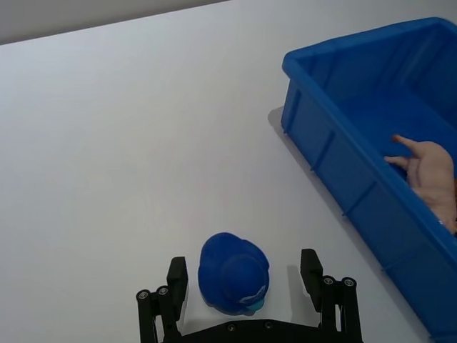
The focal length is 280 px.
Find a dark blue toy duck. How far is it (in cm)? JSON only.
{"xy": [233, 280], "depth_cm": 15.3}
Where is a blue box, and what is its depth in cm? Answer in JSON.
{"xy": [368, 86], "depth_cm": 28.6}
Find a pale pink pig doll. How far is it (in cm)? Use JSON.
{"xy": [429, 167], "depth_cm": 21.7}
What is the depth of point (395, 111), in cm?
28.9
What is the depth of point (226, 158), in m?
0.252
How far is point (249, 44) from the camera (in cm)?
34.8
